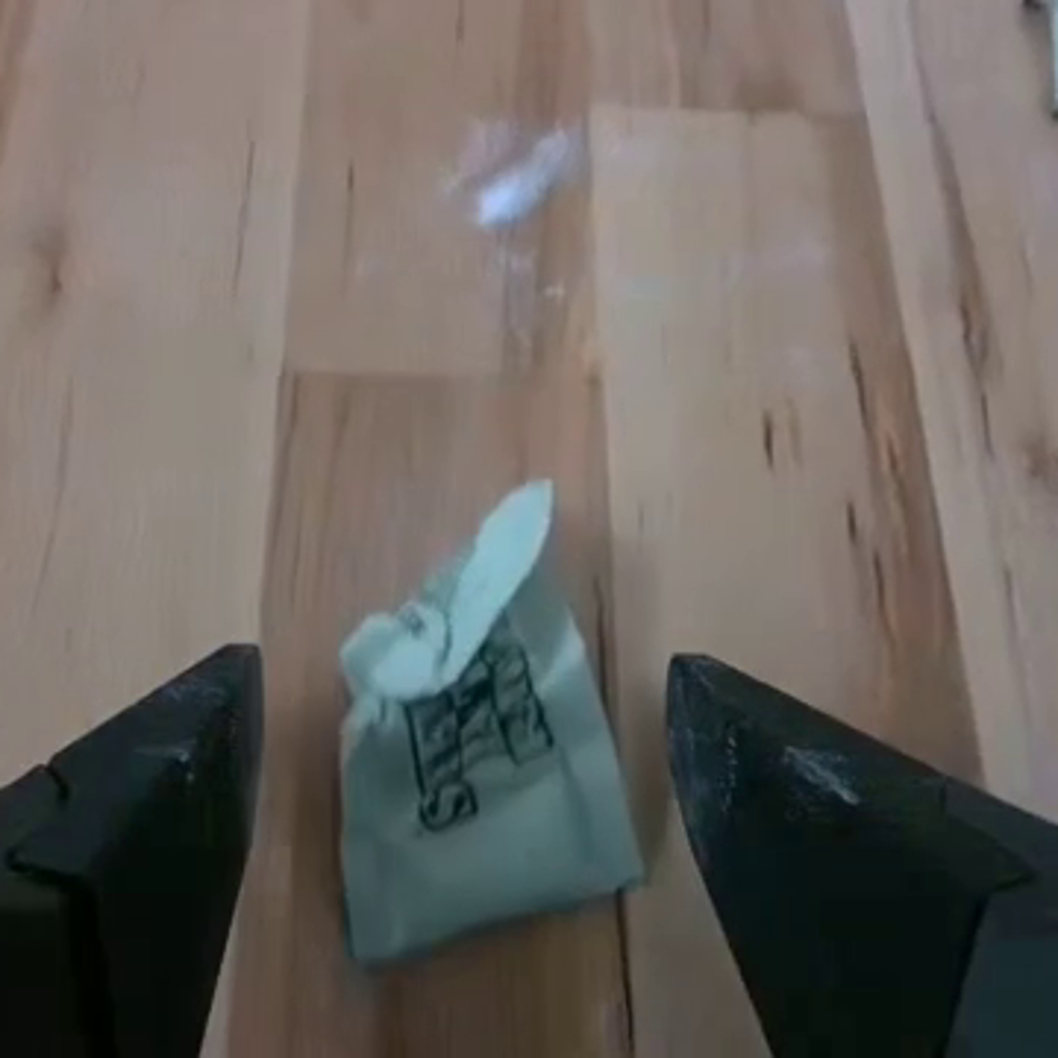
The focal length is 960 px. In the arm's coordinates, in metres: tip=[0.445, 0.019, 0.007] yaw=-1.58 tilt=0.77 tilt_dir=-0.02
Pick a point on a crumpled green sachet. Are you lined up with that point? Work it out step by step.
Crumpled green sachet: pixel (474, 750)
Where the gripper would land if lowered straight down: (479, 703)
Gap right in the image ≈ -0.001 m
Gap up in the image ≈ -0.005 m
Image right, in the arm's axes = (cos(yaw), sin(yaw)) = (cos(-1.58), sin(-1.58)) = (-0.009, -1.000)
Image up, in the arm's axes = (-sin(yaw), cos(yaw)) = (1.000, -0.009)
Move = gap right × image right + gap up × image up = -0.001 × (-0.009, -1.000) + (-0.005) × (1.000, -0.009) = (-0.005, 0.001) m
New position = tip + move = (0.445, 0.019) + (-0.005, 0.001) = (0.440, 0.020) m
Length of the move = √((-0.005)² + 0.001²) = 0.005 m
Lined up (within 0.02 m)? 0.005 < 0.02, so yes
